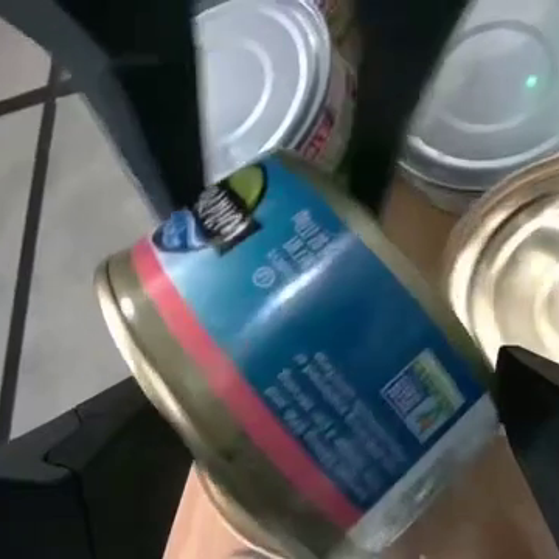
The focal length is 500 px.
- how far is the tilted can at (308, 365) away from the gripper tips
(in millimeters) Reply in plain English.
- The Euclidean distance from the gripper fingertips to the tilted can at (308, 365) is 32mm.
